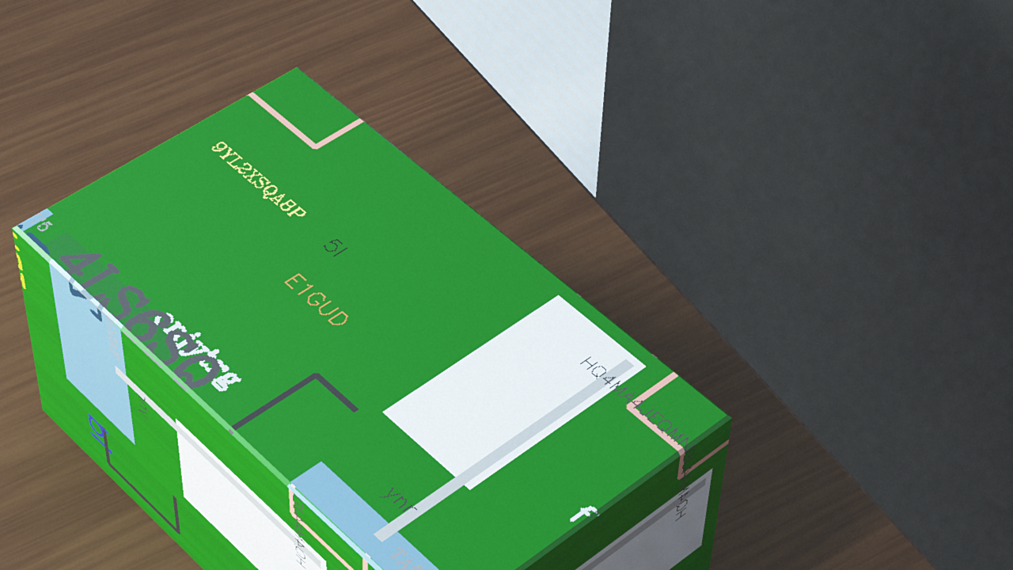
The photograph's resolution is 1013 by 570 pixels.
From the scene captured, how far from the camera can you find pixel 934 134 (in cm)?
110.0

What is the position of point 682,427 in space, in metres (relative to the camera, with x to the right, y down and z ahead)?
(0.036, 0.029, 0.500)

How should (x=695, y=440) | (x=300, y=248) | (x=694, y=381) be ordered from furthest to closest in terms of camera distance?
(x=694, y=381) > (x=300, y=248) > (x=695, y=440)

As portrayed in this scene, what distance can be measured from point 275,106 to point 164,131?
0.091 meters

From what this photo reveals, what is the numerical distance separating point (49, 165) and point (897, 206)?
594 millimetres

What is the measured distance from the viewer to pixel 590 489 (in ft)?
1.603

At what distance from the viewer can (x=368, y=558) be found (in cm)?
47.6

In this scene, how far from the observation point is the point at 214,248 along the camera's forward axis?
0.530 meters

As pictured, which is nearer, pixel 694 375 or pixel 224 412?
pixel 224 412

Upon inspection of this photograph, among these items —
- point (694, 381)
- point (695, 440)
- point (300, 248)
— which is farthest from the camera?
point (694, 381)

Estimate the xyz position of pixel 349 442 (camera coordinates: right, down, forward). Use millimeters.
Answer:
(-31, 32, 495)

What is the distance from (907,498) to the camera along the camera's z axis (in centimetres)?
124.6

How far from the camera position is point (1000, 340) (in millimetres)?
1118

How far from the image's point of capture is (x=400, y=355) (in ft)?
1.676

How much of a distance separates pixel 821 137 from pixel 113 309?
70.9cm

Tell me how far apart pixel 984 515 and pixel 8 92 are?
2.186 ft

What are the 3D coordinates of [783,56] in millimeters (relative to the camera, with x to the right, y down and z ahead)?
(132, -109, 1183)

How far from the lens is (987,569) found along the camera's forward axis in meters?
1.206

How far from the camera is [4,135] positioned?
0.641 metres

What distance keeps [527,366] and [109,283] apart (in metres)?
0.091

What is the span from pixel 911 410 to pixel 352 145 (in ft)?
2.304

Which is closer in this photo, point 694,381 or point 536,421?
point 536,421
